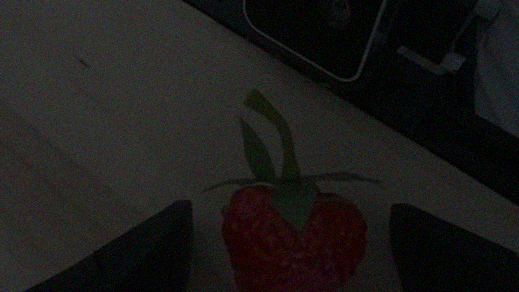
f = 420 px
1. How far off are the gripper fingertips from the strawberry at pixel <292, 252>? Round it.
1 inch
